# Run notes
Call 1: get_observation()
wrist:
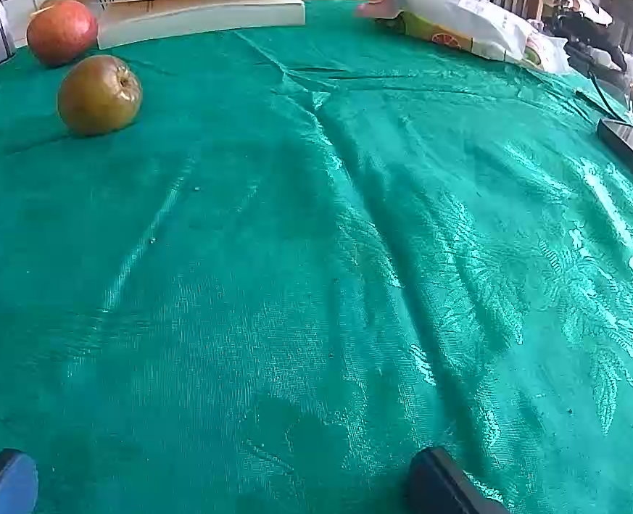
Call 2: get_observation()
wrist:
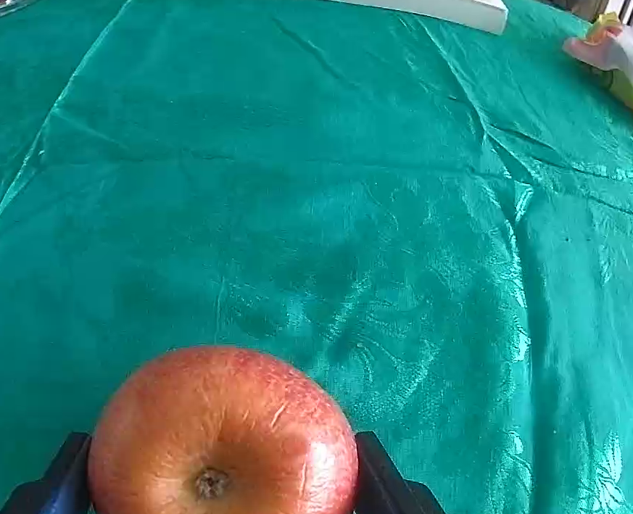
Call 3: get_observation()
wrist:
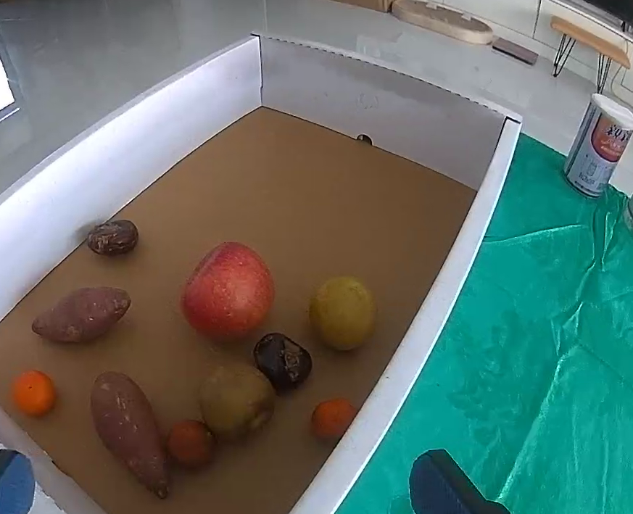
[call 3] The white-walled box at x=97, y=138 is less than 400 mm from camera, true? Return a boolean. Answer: true
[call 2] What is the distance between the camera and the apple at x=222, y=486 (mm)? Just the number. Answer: 82
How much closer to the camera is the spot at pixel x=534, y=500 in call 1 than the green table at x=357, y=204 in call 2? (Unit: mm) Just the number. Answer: 82
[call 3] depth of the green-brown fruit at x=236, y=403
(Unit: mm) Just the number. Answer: 245
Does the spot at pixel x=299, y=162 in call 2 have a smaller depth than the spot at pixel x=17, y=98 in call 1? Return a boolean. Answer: true
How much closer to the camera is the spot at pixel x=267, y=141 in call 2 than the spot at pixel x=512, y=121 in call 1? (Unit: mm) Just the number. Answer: 79
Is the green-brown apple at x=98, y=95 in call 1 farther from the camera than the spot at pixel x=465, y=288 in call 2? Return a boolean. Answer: true
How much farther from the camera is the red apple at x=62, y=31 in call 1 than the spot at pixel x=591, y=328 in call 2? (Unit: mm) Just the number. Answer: 149
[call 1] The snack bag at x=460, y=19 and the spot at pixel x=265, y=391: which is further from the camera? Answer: snack bag at x=460, y=19
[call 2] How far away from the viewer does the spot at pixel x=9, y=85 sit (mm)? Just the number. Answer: 234
